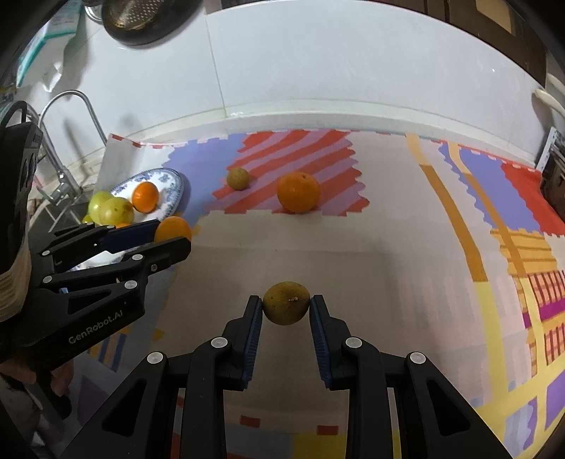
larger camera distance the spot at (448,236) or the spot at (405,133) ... the spot at (405,133)
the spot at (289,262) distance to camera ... 184 mm
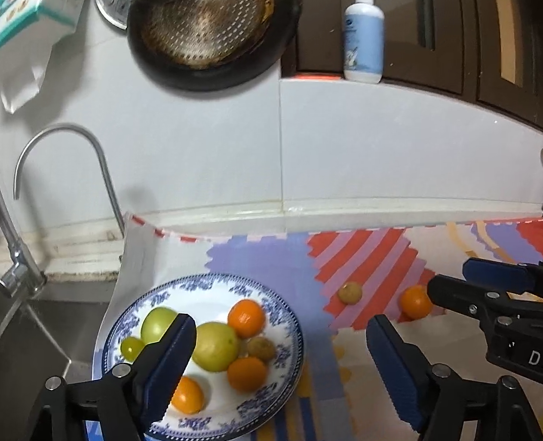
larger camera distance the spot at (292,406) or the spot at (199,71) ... the spot at (199,71)
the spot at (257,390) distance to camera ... 199 mm
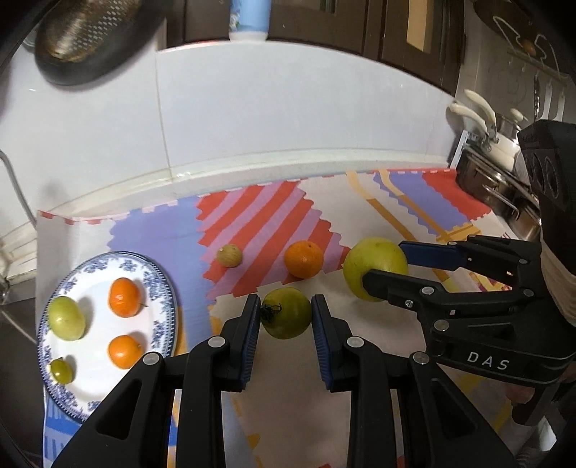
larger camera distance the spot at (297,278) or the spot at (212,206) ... the spot at (212,206)
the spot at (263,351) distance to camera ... 182 mm
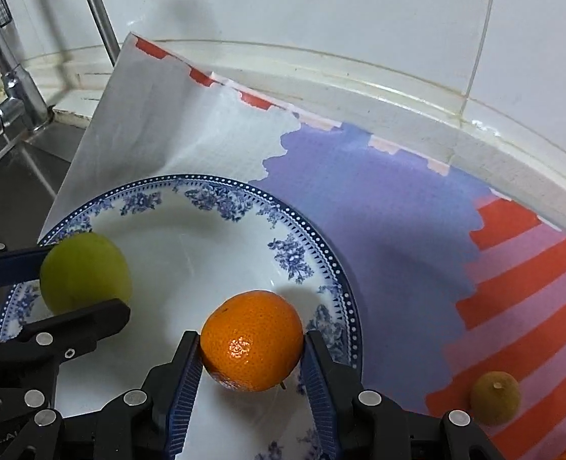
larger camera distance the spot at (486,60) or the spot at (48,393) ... the spot at (486,60)
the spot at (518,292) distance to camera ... 156 mm
